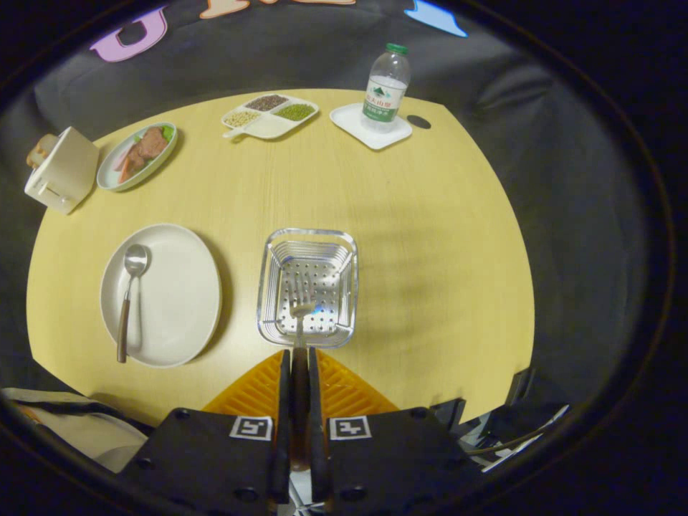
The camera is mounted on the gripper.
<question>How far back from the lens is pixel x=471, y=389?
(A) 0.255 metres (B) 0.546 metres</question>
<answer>(A) 0.255 metres</answer>
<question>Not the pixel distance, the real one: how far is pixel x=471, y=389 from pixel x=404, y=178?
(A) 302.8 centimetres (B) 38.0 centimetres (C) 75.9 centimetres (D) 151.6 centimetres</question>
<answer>(B) 38.0 centimetres</answer>
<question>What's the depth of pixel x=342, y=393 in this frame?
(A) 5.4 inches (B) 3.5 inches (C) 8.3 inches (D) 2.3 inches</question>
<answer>(B) 3.5 inches</answer>
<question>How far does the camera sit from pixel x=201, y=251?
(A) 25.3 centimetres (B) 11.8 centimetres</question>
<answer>(A) 25.3 centimetres</answer>
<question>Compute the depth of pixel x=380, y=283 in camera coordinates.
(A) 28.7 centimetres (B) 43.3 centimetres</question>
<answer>(A) 28.7 centimetres</answer>
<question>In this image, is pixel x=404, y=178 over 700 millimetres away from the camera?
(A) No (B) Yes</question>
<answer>(A) No</answer>
